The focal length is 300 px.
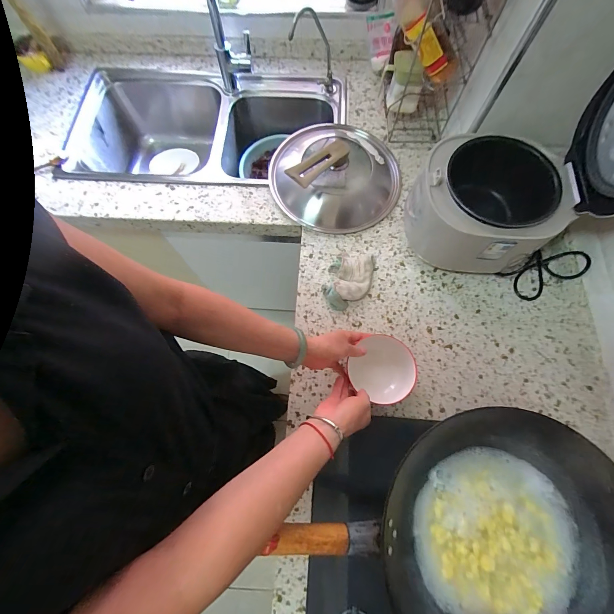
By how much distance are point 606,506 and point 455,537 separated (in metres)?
0.210

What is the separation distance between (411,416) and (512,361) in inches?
9.64

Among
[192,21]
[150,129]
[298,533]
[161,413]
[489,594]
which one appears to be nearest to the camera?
[161,413]

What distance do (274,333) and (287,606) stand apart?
0.446 meters

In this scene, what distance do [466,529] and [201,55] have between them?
50.05 inches

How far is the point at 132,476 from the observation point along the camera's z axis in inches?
9.47

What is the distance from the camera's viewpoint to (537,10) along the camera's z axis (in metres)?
0.483

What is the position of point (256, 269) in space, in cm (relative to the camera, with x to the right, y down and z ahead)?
(-14.1, -10.4, 84.7)

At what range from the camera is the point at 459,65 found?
0.621 m

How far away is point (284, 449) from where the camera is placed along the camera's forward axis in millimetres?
362

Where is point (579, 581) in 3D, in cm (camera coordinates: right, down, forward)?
(37.7, 38.1, 41.8)

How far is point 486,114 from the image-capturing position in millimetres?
642

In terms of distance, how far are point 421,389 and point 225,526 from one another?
44.5 centimetres

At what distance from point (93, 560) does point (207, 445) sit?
0.178 m

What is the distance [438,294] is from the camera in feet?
2.190

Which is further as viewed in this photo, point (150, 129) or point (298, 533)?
point (150, 129)

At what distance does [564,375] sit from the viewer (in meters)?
0.606

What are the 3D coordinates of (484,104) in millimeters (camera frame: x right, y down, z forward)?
(375, -426, 636)

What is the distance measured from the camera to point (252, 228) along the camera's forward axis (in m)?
0.744

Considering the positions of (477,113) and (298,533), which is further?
(477,113)

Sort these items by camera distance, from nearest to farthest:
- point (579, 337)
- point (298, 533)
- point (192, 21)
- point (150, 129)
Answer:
point (298, 533)
point (579, 337)
point (192, 21)
point (150, 129)

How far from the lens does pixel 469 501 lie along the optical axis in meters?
0.456

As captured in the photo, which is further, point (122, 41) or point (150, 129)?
point (150, 129)
